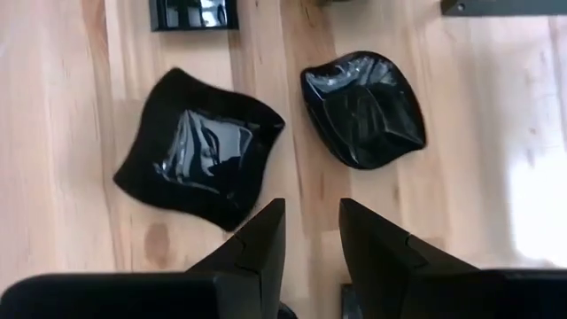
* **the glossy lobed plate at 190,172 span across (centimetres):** 8.3
